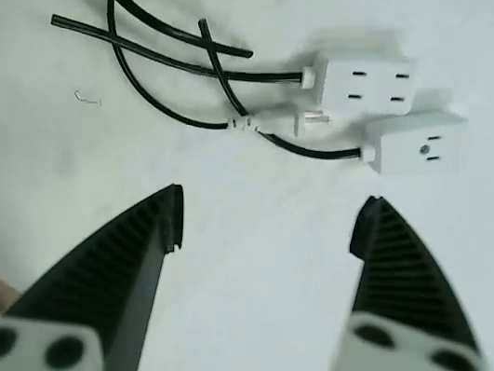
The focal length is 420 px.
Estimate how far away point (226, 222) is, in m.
0.253
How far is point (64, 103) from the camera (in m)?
0.220
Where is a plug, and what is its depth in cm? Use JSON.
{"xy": [417, 143], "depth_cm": 22.4}
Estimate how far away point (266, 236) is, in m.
0.259
